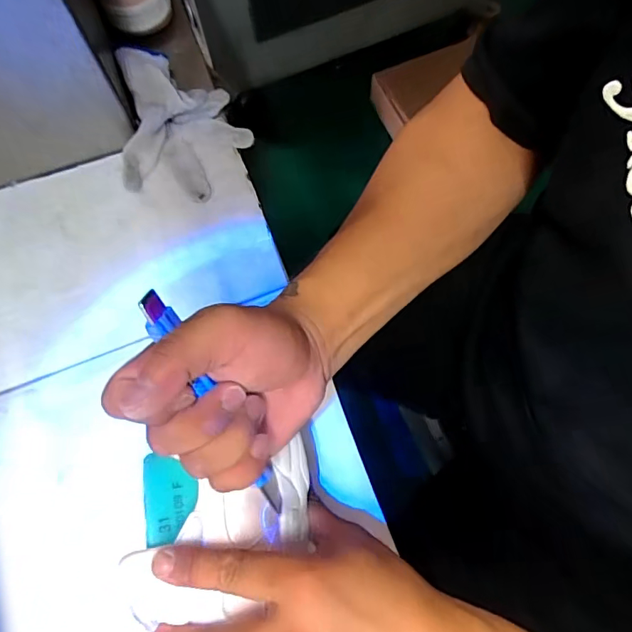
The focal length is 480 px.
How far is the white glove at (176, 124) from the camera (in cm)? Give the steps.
Edge pixels: (137, 48), (137, 192)
Real size: about 14.1 cm
Size in the image = 192 - 48 = 144 px
Distance = focal length * real size / size in the image = 480 * 14.1 / 144 = 47.0 cm
